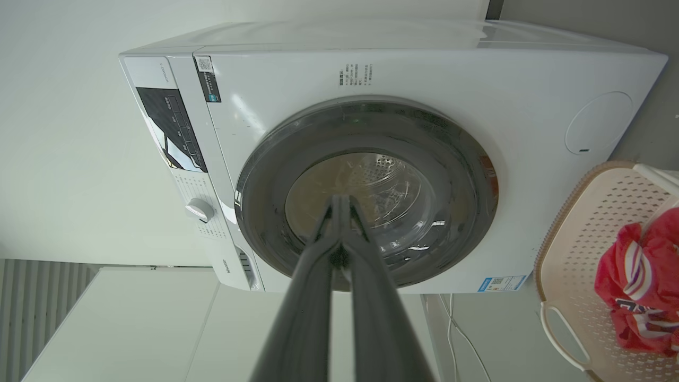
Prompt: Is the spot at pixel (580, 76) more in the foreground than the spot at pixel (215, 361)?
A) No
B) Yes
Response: B) Yes

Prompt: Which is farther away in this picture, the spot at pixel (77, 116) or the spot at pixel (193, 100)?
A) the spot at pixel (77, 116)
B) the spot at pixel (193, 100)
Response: A) the spot at pixel (77, 116)

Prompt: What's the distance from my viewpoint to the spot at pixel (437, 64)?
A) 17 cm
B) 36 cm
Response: B) 36 cm

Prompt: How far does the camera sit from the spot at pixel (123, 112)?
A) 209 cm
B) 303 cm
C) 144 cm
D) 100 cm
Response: D) 100 cm

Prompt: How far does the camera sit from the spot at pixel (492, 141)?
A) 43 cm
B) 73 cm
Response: A) 43 cm

